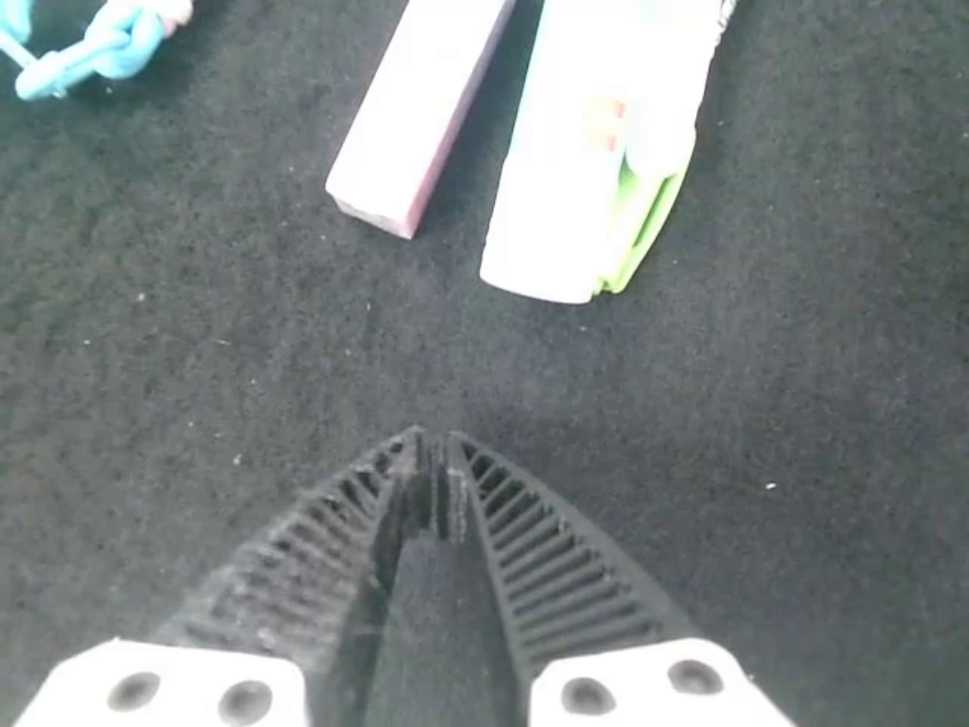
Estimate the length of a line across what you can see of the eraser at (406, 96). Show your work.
Actual size: about 2.0 cm
Edges: (372, 82), (462, 121)
Apparent size = sqrt((462 - 372)^2 + (121 - 82)^2) = 98 px
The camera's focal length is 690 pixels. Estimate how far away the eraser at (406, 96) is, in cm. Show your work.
Distance = focal length * actual size / apparent size = 690 * 2.0 / 98 = 14.1 cm
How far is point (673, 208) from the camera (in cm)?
14.6
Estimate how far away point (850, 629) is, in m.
0.138
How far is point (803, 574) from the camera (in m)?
0.139
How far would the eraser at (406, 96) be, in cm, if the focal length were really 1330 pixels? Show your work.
Distance = focal length * actual size / apparent size = 1330 * 2.0 / 98 = 27.1 cm
